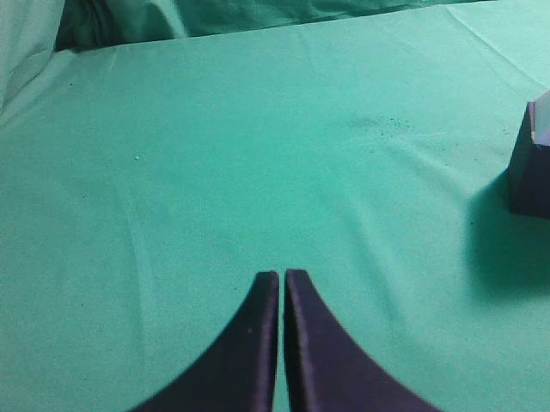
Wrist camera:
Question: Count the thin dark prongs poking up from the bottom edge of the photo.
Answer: Two prongs

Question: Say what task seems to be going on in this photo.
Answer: The gripper seems to be hovering over a cloth-covered table, perhaps to approach the object at the right edge.

Question: Work out how far the spot at (541, 120) is from the camera's viewpoint. Answer in a sentence.
Answer: Relative to the camera, the spot at (541, 120) sits at a depth of 30.0 centimetres.

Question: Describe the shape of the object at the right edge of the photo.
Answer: The part in view looks boxy, with fairly straight edges.

Question: I'm trying to figure out if point (72, 329) or point (108, 233) is closer to the camera. Which? Answer in a sentence.
Answer: Between point (72, 329) and point (108, 233), the one more in the foreground is point (72, 329).

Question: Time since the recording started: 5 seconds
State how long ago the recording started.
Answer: 5 seconds

